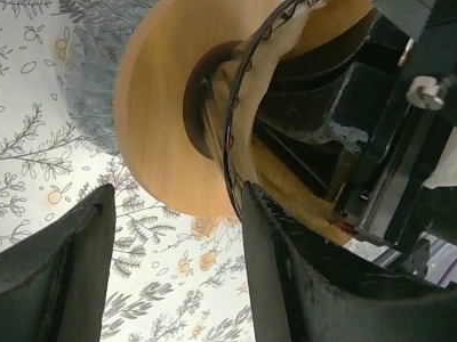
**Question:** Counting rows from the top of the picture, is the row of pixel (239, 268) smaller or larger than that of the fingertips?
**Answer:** larger

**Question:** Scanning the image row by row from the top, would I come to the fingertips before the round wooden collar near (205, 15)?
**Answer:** no

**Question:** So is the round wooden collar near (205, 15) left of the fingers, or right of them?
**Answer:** right

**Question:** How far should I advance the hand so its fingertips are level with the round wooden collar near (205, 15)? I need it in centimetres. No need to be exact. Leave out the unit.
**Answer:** 9

